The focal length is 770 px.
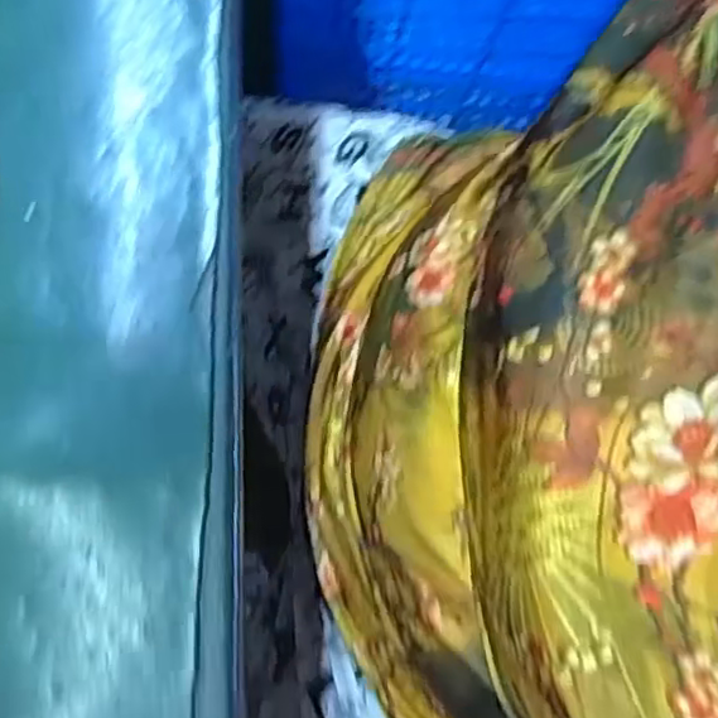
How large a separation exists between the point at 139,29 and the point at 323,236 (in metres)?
0.20

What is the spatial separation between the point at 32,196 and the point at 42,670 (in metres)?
0.17

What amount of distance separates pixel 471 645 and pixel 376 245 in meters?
0.23

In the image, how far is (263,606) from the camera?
19.31 inches

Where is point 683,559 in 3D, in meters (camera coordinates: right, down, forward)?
(0.080, 0.050, 0.210)

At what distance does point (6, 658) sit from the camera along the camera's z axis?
0.25m

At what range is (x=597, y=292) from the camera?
0.762 ft

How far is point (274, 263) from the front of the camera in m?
0.50

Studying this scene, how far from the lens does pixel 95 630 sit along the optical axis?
25.1 centimetres

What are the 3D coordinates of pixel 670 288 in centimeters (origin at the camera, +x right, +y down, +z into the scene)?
(8.0, -1.9, 22.0)

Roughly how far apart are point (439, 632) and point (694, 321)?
0.15 metres

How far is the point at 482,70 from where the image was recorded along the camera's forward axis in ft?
2.93

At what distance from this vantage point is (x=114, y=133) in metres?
0.28

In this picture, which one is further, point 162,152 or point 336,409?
point 336,409

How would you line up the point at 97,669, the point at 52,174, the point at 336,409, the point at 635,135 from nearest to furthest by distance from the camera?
the point at 635,135
the point at 97,669
the point at 52,174
the point at 336,409

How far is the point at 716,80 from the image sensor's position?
210 millimetres

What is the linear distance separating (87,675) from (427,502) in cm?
13.9

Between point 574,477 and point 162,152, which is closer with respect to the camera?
point 574,477

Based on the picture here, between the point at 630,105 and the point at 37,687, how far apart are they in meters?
0.26

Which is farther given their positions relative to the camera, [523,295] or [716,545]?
[523,295]

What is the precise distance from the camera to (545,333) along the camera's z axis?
23.8cm

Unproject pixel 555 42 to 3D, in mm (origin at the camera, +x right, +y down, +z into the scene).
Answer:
(195, -323, 823)

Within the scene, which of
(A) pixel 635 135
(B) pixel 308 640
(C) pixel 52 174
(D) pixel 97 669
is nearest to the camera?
(A) pixel 635 135
